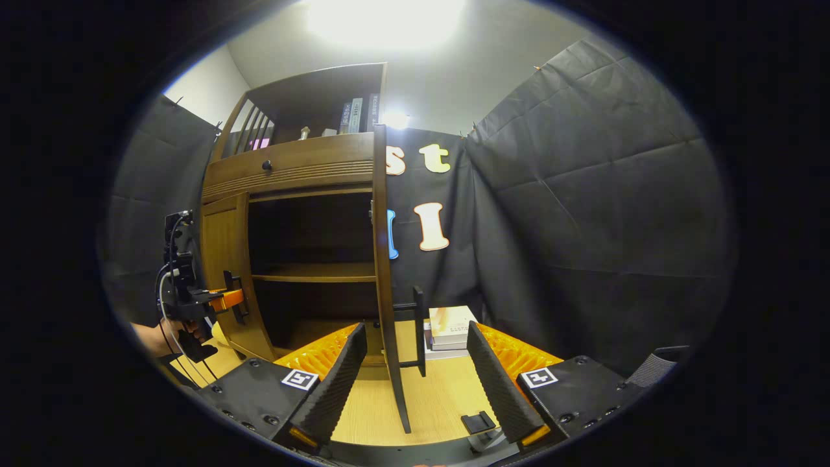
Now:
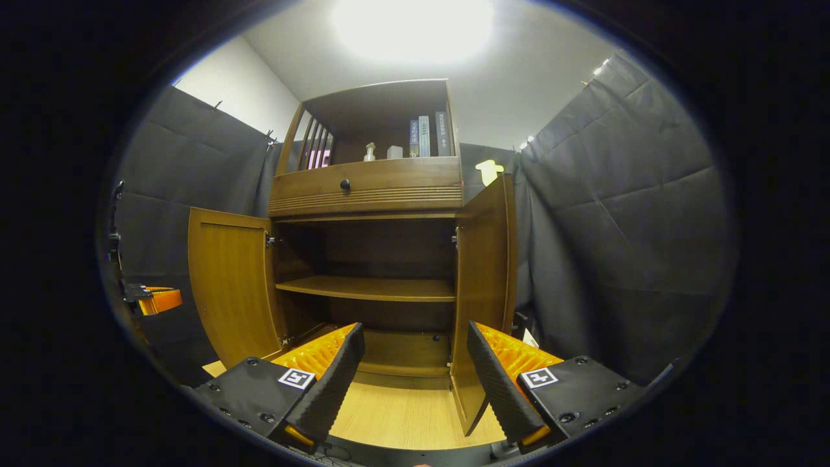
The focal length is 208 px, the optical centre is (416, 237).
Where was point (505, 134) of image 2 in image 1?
[452, 120]
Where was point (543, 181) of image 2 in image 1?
[486, 163]
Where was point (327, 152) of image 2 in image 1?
[266, 140]
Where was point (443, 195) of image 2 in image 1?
[359, 169]
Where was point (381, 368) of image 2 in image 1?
hidden
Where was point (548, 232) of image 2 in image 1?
[492, 214]
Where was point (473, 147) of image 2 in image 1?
[419, 132]
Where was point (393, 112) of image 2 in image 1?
[330, 96]
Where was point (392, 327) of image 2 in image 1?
[334, 317]
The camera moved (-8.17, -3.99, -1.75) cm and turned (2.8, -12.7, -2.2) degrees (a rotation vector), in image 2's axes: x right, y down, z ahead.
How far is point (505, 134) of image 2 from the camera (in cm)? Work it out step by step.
In image 1: (452, 120)
Lens distortion: too large to triangulate
Estimated depth ≈ 140.3 cm
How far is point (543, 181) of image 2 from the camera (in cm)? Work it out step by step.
In image 1: (486, 163)
Lens distortion: too large to triangulate
Estimated depth ≈ 100.2 cm
